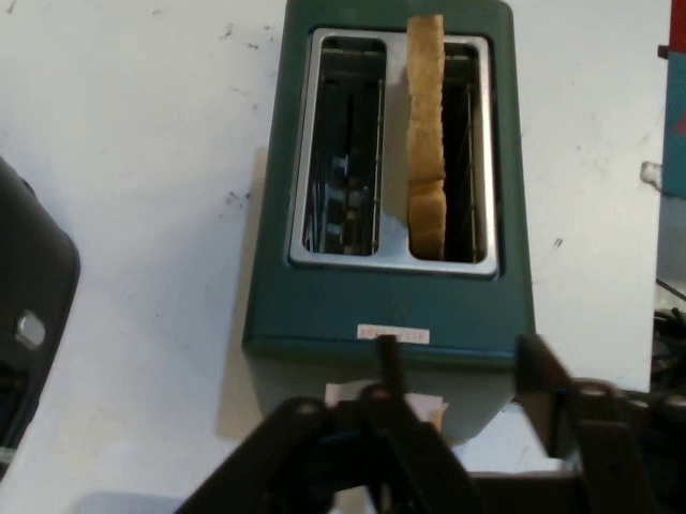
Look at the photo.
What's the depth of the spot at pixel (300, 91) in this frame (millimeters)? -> It's 328 mm away.
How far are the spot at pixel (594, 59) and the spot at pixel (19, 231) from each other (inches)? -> Roughly 17.7 in in a straight line.
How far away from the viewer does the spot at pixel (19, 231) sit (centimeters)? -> Maybe 36.3 cm.
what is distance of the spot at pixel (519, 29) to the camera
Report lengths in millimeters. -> That's 552 mm.
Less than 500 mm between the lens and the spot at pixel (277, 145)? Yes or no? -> Yes.
